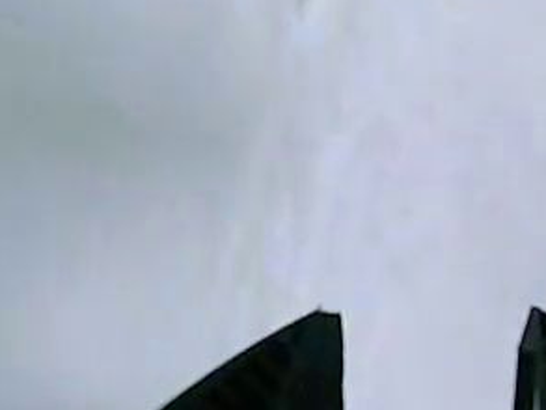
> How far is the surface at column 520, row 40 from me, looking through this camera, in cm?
19.1 centimeters
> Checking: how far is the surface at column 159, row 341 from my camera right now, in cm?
20.9 centimeters
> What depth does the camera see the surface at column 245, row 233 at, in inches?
8.0 inches
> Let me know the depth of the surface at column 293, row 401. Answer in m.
0.114 meters
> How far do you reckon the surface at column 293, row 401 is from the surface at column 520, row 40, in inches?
4.5 inches
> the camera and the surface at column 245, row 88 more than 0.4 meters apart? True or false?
false
